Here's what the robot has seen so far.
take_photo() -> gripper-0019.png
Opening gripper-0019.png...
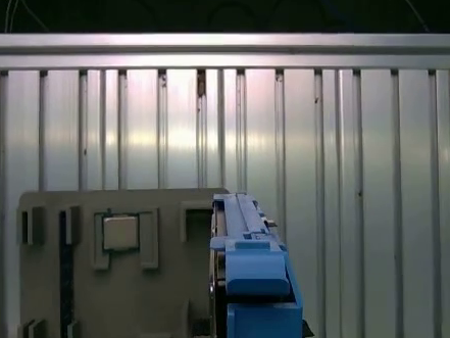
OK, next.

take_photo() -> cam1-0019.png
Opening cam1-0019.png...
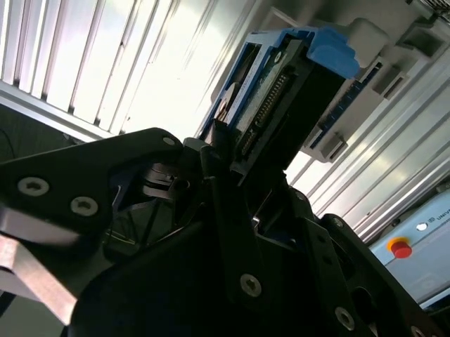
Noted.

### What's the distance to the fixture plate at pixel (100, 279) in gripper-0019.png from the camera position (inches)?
15.4 inches

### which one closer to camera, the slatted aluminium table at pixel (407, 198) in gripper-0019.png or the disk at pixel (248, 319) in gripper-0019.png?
the disk

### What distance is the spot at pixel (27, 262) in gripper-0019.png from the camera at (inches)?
15.3 inches

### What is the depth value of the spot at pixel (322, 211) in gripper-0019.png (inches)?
16.3 inches

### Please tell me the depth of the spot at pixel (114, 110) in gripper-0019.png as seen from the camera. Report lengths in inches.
16.2 inches

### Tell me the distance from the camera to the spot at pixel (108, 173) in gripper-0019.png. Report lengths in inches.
16.0 inches

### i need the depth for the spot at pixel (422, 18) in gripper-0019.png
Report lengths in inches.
51.2 inches

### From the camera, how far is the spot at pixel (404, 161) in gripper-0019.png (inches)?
16.5 inches

